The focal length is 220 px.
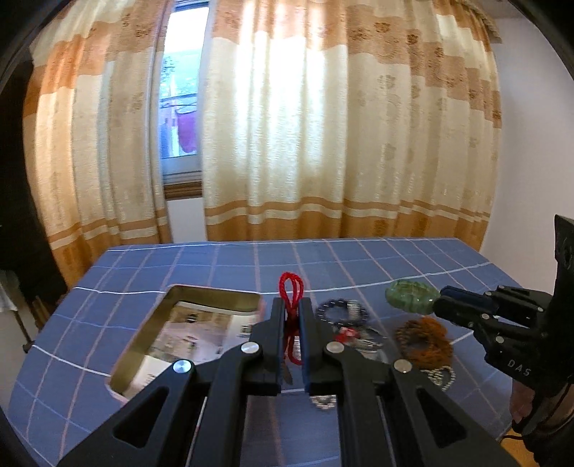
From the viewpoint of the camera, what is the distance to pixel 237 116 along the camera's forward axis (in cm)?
68.3

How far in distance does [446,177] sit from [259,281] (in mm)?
1188

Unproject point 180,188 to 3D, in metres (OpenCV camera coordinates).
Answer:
(-0.452, -0.248, 0.814)

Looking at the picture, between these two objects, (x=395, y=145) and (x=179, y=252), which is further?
(x=395, y=145)

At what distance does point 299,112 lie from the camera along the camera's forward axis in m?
0.694

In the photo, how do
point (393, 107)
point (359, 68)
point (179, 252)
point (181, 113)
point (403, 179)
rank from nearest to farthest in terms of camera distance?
1. point (179, 252)
2. point (359, 68)
3. point (393, 107)
4. point (403, 179)
5. point (181, 113)

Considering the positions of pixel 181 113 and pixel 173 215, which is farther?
pixel 181 113

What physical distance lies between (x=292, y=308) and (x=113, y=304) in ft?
1.236

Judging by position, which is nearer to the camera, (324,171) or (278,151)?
(278,151)

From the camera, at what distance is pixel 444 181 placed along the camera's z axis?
38.39 inches

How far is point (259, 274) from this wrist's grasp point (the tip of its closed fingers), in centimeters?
29.7

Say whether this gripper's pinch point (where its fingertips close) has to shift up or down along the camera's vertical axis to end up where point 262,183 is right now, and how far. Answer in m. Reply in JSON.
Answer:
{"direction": "up", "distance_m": 0.265}

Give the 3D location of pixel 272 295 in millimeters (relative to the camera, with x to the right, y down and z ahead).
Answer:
(-28, 81, 370)

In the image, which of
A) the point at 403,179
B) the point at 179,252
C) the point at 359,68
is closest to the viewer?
the point at 179,252

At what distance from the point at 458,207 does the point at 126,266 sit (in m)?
1.569

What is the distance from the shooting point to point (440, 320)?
11.91 inches

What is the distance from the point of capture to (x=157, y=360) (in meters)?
0.222

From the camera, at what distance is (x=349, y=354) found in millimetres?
74

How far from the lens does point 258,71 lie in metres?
0.585

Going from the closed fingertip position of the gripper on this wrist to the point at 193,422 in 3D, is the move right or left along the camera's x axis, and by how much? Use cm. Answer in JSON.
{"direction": "left", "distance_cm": 3.2}

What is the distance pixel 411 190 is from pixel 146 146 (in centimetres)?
119.8

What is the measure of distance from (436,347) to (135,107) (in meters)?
1.017

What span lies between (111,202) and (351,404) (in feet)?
3.027

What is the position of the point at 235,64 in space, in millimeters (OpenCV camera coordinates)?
(-195, -666, 578)

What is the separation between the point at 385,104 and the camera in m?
0.734

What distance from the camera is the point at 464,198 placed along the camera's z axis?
1030mm

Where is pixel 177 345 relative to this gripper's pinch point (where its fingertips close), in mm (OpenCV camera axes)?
(-152, 99, 122)
